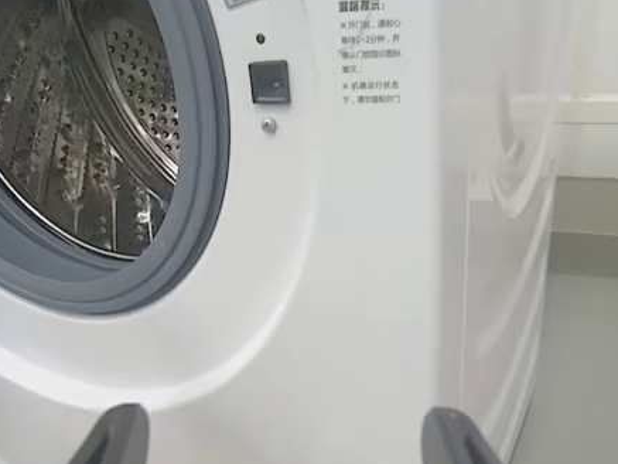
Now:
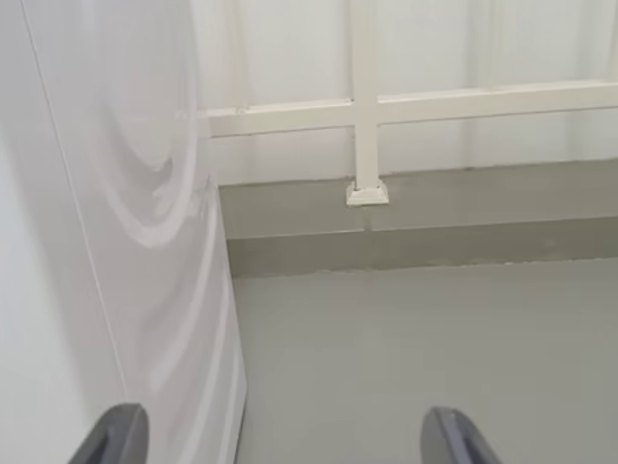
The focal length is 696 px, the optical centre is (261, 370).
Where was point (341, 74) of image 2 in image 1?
out of view
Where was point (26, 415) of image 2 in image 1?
[378, 348]
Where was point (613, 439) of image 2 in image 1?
out of view
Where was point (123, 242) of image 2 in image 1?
[489, 205]
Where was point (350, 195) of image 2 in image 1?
out of view
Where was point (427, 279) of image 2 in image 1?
out of view
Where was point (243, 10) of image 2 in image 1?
out of view
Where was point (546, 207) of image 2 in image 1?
out of view
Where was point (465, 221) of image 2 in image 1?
out of view
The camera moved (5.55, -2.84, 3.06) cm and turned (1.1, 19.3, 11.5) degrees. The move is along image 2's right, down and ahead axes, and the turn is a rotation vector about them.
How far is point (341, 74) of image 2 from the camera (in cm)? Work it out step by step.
Same point in image 1: out of view, so can't triangulate
Depth by eye: about 117.5 cm
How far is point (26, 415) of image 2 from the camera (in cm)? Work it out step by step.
Same point in image 1: (378, 348)
Lens distortion: small
Corrected for the turn = (378, 348) rotated by (-1.1, -19.3, -11.5) degrees = (137, 362)
Shift in x = 137 - 26 = 111 px
Pixels from centre = 137 - 261 = -124 px
Depth = (focal length * move right - pixels from centre * move ahead) / shift = (696 * 5.55 - (-124) * 3.06) / 111 = (3862.8 - (-379.44)) / 111 = 4242.24 / 111 = 38.2 cm
